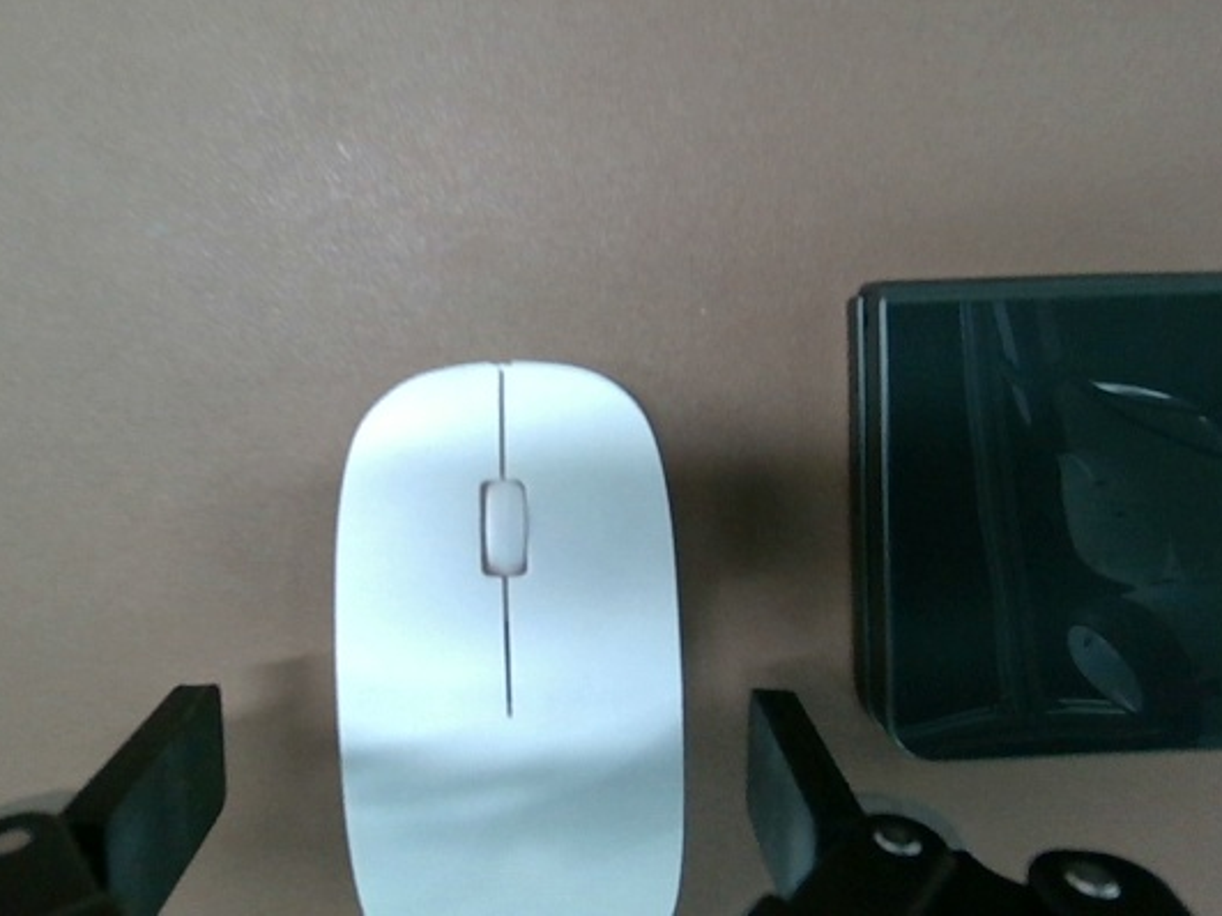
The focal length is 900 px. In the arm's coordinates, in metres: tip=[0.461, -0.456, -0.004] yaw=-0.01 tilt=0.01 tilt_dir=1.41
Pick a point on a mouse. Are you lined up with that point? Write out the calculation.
Mouse: pixel (507, 588)
Where the gripper would land: (487, 710)
Offset right in the picture: about 0.005 m
Offset up in the picture: about 0.026 m
Picture right, in the arm's axes = (cos(yaw), sin(yaw)) = (cos(-0.01), sin(-0.01)) = (1.000, -0.010)
Picture up, in the arm's axes = (-sin(yaw), cos(yaw)) = (0.010, 1.000)
Move = offset right * picture right + offset up * picture up = 0.005 * (1.000, -0.010) + 0.026 * (0.010, 1.000) = (0.005, 0.026) m
Target = tip + move = (0.461, -0.456) + (0.005, 0.026) = (0.466, -0.430) m
Distance to move = sqrt(0.005^2 + 0.026^2) = 0.026 m
Lined up (within 0.02 m)? 0.026 >= 0.02, so no
